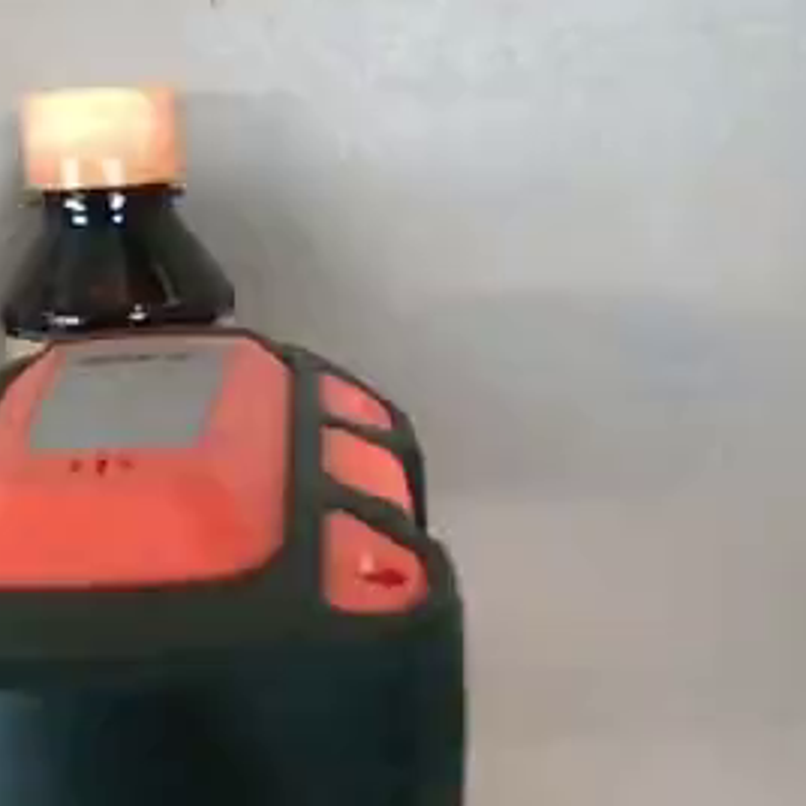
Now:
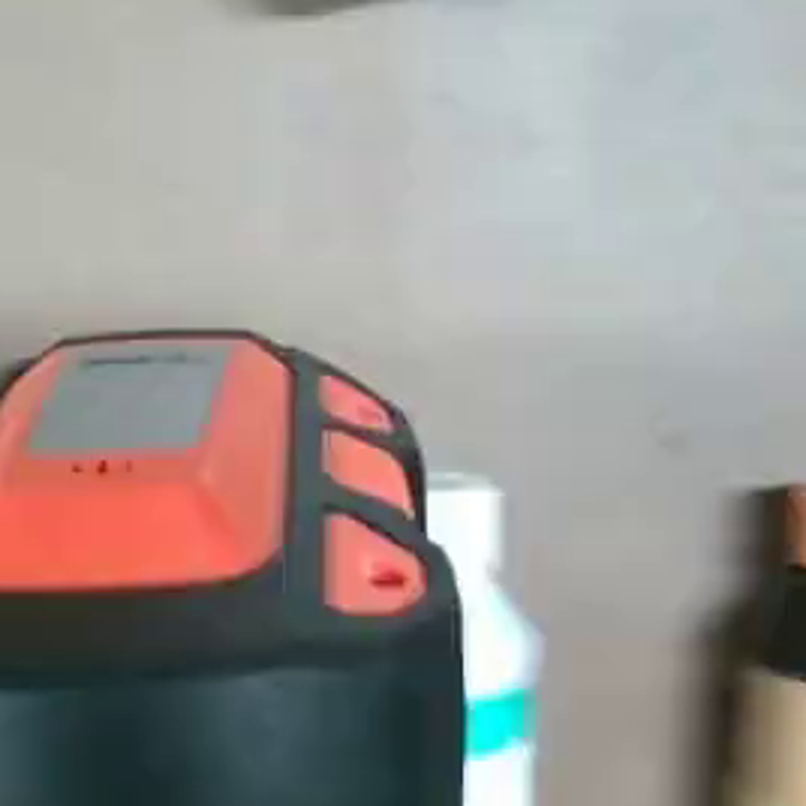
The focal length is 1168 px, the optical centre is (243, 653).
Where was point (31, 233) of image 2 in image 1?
out of view
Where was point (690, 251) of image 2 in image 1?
out of view
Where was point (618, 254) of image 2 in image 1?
out of view
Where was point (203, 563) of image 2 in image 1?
moved
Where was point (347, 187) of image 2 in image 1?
out of view
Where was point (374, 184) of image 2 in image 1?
out of view
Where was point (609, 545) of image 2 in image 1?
out of view
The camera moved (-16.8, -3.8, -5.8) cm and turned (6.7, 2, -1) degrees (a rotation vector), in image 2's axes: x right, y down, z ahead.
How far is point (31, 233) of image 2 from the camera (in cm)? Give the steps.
In image 1: out of view, so can't triangulate
Depth by eye: about 27.1 cm
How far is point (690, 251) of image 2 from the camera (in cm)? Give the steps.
In image 1: out of view, so can't triangulate
Depth by eye: about 27.4 cm
